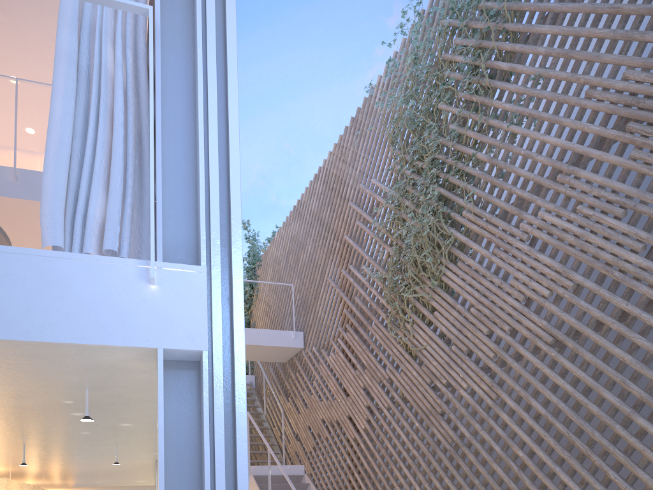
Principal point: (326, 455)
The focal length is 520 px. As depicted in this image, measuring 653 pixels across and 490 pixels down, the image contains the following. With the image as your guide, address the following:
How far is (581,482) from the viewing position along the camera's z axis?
2.29 m

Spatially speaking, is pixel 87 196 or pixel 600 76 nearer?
pixel 87 196

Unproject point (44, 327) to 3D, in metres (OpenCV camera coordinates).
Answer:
(-0.48, -0.22, 0.89)

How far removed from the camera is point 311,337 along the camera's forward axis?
5.12 meters

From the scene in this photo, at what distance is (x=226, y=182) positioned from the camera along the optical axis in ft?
3.45

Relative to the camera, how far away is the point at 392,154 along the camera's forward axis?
3570mm

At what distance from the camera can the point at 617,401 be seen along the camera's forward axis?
2.08 meters

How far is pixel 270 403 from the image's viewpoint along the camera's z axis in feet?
19.8

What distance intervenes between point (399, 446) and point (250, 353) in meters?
2.38

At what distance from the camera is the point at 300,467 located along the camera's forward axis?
5044 mm

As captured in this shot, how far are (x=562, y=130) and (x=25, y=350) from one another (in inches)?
101

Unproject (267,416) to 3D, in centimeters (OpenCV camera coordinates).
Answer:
(-69, -46, 610)

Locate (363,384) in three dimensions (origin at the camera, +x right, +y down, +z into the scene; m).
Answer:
(0.28, -0.55, 4.00)

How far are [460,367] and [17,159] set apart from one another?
365 cm

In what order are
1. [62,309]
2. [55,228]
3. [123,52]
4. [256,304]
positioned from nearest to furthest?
[62,309], [55,228], [123,52], [256,304]

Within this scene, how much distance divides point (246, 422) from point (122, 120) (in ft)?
2.23

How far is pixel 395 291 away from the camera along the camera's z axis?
11.3 ft

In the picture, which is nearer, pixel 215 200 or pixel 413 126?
pixel 215 200

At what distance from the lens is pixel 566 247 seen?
7.54 ft

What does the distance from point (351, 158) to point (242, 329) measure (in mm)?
4056

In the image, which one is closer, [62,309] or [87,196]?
[62,309]

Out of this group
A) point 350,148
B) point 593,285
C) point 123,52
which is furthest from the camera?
point 350,148

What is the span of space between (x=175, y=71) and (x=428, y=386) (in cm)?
237
